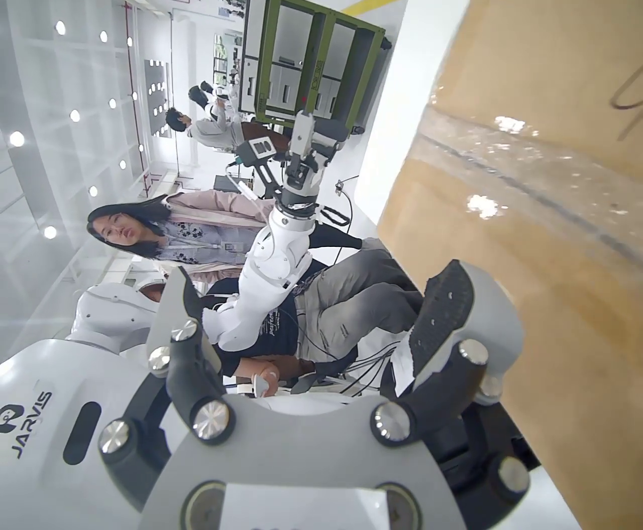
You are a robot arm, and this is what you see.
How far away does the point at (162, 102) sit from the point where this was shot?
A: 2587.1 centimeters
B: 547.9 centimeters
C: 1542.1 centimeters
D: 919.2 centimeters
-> B
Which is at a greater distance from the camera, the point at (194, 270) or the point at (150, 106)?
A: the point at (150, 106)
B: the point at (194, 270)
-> A
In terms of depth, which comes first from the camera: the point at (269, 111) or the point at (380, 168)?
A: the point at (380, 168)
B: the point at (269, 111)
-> A
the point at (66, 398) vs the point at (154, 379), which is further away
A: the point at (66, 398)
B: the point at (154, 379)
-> A
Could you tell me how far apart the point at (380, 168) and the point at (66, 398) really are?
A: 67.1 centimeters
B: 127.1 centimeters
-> A
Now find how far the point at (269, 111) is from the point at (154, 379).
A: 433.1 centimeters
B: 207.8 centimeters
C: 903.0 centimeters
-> B
